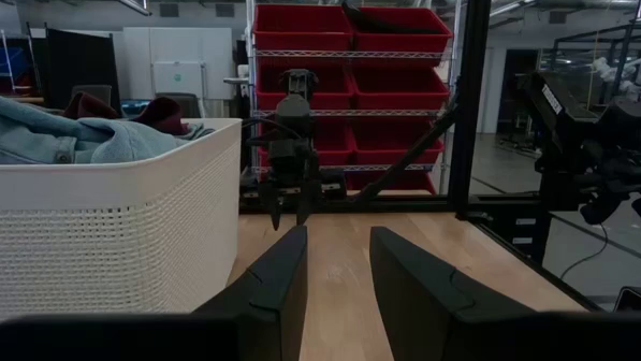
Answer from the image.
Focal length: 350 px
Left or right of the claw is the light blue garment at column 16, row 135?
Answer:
Left.
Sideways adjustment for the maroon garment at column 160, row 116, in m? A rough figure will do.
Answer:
Left: 0.16 metres.
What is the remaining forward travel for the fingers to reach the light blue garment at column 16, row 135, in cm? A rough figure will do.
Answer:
15 centimetres.
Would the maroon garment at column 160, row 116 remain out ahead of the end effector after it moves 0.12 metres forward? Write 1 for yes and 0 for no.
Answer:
1
